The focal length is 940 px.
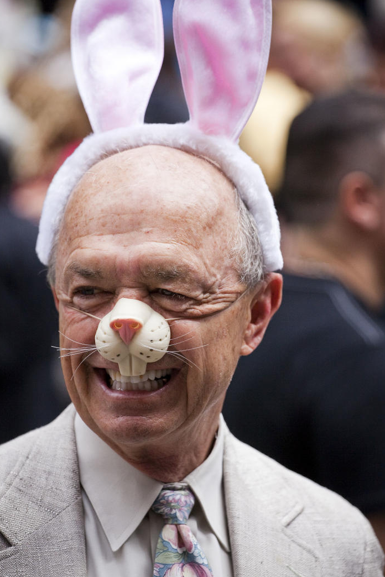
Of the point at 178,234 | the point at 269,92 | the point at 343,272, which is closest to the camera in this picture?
the point at 178,234

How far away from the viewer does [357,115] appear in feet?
9.26

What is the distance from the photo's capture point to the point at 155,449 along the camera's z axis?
1606 mm

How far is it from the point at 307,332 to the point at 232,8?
1038 mm

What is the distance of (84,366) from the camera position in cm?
154

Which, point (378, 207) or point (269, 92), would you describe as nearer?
point (378, 207)

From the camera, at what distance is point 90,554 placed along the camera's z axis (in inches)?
62.4

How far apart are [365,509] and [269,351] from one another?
453 mm

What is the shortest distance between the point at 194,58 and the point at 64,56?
3.89 metres

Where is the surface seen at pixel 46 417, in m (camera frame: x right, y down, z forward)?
(-0.50, 0.44, 3.26)

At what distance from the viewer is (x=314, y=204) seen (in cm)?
281

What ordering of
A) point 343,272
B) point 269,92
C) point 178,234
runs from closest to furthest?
point 178,234
point 343,272
point 269,92

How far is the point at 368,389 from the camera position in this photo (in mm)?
2314

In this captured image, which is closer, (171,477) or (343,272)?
(171,477)

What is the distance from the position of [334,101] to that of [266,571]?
5.51 ft

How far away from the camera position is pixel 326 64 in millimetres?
5089

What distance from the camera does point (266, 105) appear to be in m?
4.18

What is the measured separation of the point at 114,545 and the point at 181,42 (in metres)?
0.85

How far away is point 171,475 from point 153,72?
27.5 inches

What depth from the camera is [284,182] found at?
9.62ft

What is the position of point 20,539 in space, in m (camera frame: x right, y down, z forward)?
(-0.28, 0.41, 1.54)

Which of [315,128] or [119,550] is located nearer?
[119,550]

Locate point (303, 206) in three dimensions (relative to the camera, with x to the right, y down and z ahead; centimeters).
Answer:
(33, -25, 283)
